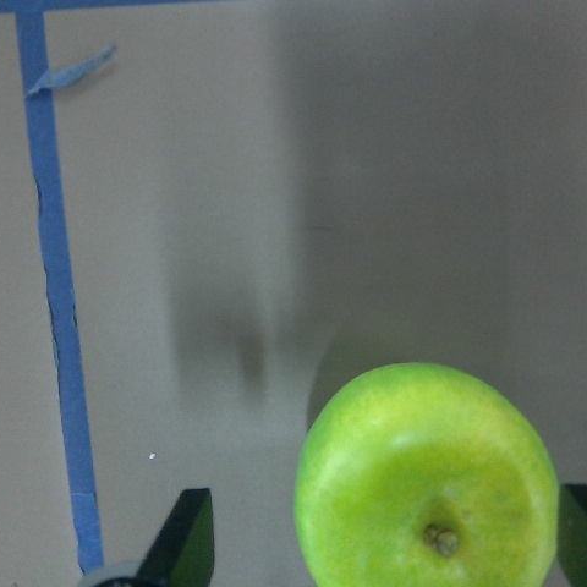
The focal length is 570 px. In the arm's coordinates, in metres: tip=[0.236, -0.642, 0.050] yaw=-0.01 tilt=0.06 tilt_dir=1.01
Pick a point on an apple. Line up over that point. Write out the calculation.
Apple: at (427, 488)
Spot straight below the gripper: (381, 499)
Gap right in the picture ≈ 0.012 m
Gap up in the picture ≈ 0.003 m
Picture right, in the arm's axes = (cos(yaw), sin(yaw)) = (cos(-0.01), sin(-0.01)) = (1.000, -0.010)
Picture up, in the arm's axes = (-sin(yaw), cos(yaw)) = (0.010, 1.000)
Move = gap right * picture right + gap up * picture up = 0.012 * (1.000, -0.010) + 0.003 * (0.010, 1.000) = (0.012, 0.003) m
Target = tip + move = (0.236, -0.642) + (0.012, 0.003) = (0.248, -0.639) m
Length of the move = sqrt(0.012^2 + 0.003^2) = 0.012 m
Lined up already (within 0.02 m)? 0.012 < 0.02, so yes
